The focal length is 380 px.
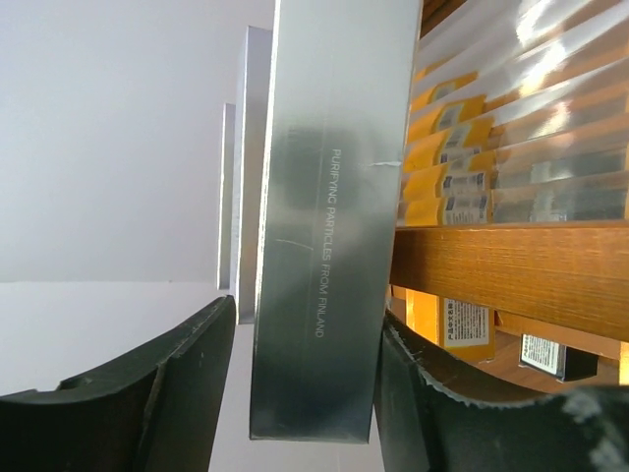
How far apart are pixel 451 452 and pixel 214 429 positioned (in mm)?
84

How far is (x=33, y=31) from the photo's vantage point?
54.3 cm

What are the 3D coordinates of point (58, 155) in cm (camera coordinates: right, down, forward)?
(-40.8, -13.0, 58.9)

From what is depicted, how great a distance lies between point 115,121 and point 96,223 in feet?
0.562

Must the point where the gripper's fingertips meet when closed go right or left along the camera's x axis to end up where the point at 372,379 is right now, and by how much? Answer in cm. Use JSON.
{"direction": "right", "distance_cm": 2.3}

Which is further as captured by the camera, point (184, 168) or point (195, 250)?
point (195, 250)

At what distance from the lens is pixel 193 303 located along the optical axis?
2.284ft

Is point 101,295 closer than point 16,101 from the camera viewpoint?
No

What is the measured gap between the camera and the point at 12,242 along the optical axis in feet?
2.015

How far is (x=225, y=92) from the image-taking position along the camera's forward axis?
0.611 m

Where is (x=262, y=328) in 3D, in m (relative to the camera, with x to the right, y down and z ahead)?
(-0.016, 0.025, 0.109)

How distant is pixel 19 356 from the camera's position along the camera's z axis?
567mm

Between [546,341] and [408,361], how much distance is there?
0.307 m

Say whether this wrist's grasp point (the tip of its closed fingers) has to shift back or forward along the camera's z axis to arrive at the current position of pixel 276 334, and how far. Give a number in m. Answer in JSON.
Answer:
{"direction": "back", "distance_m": 0.039}

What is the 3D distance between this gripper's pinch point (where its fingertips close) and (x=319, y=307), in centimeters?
4.1

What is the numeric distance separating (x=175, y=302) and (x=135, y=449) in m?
0.666

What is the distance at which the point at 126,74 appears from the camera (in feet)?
1.884

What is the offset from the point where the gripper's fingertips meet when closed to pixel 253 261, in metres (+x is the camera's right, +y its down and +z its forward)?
(-0.030, -0.012, 0.067)

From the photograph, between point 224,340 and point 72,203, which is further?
point 72,203

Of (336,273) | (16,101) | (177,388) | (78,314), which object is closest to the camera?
(177,388)

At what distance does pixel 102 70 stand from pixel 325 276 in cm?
62.1

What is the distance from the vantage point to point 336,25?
0.322 ft

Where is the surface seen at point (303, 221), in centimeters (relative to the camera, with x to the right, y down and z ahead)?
(-0.5, -0.5, 10.5)

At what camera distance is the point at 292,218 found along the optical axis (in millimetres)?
105

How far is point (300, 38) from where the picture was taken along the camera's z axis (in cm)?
9.9

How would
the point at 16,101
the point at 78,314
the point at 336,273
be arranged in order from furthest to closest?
the point at 78,314 > the point at 16,101 > the point at 336,273

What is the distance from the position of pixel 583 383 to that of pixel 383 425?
306 mm
